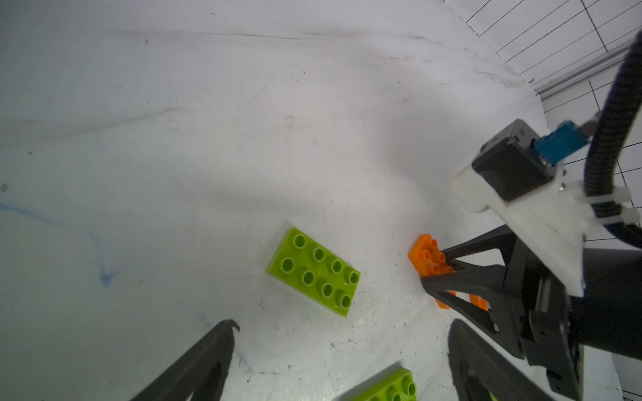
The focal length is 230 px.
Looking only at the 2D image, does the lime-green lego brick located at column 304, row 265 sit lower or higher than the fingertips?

higher

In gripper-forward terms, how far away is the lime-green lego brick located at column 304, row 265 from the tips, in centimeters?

5.3

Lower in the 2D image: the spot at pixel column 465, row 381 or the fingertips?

the spot at pixel column 465, row 381

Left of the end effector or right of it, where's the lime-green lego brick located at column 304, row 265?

left

